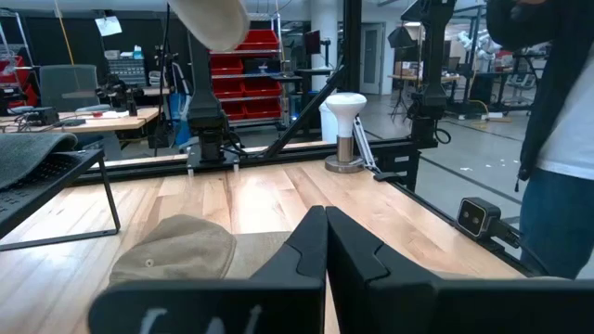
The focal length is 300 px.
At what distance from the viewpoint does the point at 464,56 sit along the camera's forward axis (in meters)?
4.328

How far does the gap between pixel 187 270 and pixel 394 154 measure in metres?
0.678

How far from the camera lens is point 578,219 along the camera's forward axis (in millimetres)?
664

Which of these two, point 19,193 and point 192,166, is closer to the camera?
point 19,193

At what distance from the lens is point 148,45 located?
4.178 meters

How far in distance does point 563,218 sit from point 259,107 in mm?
3745

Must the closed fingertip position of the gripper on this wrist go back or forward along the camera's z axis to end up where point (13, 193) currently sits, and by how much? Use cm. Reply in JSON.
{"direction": "forward", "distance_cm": 18.0}

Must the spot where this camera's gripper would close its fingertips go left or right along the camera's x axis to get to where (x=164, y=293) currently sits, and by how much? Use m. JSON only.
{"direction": "left", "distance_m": 0.025}

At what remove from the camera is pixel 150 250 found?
339 millimetres

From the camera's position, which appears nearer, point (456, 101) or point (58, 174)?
point (58, 174)

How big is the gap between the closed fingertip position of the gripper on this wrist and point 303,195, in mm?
492

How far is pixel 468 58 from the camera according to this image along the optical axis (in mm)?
4334

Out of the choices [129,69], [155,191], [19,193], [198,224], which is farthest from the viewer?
[129,69]

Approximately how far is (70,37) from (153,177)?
15.365 feet

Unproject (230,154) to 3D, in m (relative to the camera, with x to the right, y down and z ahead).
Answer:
(-0.181, -0.040, 0.788)

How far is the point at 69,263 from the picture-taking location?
40.3 cm

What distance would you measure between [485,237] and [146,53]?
15.683ft

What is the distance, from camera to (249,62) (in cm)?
397.1

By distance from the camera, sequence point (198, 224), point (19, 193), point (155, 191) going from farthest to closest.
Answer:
point (155, 191)
point (198, 224)
point (19, 193)

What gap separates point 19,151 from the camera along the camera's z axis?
1.102 ft

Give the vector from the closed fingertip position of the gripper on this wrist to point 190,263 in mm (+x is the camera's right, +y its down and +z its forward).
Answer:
(-128, 83, 215)

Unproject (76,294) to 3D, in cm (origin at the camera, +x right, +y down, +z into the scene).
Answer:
(-26.1, 14.6, 34.7)

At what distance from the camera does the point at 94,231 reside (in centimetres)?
48.3

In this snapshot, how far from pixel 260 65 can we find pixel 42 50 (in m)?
2.907

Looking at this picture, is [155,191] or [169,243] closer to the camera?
[169,243]

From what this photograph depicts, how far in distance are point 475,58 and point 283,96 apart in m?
2.850

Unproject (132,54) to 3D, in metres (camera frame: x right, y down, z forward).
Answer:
(-2.288, -1.582, 4.073)
